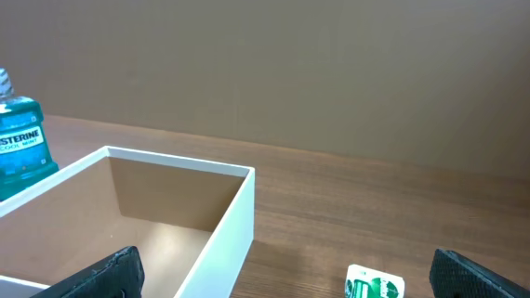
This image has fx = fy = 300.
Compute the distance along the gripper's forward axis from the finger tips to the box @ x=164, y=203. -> The box @ x=164, y=203 is 24.4 centimetres ahead.
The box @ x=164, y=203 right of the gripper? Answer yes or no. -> No
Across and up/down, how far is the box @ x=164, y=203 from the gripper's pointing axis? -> Shift 16.6 centimetres left and 14.5 centimetres down.
